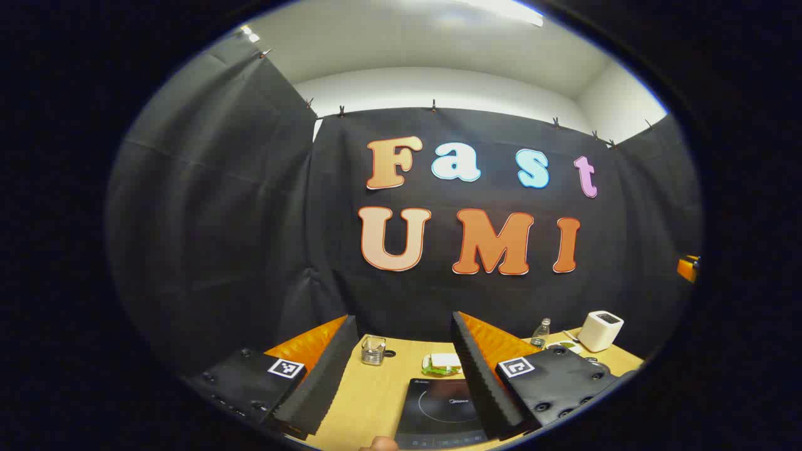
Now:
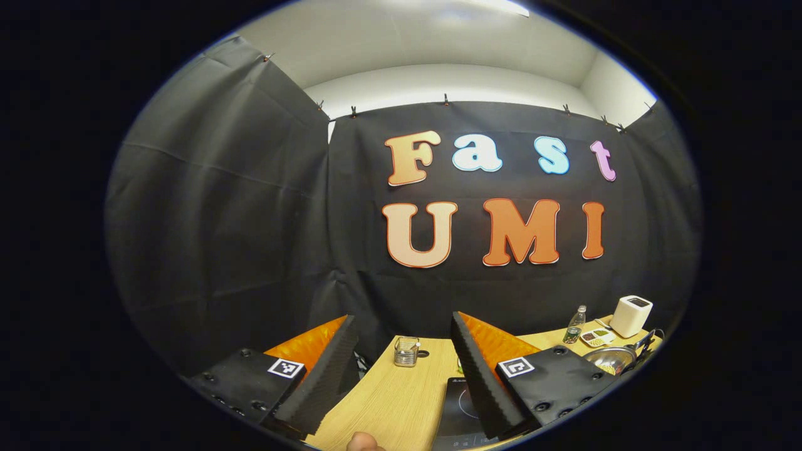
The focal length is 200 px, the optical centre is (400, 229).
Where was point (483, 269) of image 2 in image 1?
[452, 276]
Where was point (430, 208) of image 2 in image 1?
[404, 213]
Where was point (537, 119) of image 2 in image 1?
[523, 131]
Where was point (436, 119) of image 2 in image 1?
[420, 125]
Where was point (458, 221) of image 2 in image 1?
[431, 228]
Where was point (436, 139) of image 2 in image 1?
[418, 145]
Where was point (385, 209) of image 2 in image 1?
[361, 211]
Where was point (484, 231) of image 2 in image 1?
[455, 239]
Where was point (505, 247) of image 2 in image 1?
[476, 256]
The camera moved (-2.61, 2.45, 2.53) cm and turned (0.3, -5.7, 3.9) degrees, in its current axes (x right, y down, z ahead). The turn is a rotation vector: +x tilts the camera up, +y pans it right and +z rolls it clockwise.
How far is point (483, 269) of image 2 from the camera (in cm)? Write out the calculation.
In image 1: (452, 276)
Lens distortion: too large to triangulate
Estimated depth ≈ 76.6 cm
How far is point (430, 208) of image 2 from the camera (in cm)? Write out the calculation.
In image 1: (404, 213)
Lens distortion: small
Corrected for the turn = (404, 213) rotated by (-0.3, 5.7, -3.9) degrees = (423, 213)
Shift in x = 423 − 430 = -7 px, too small to triangulate
Estimated depth ≈ 84.5 cm
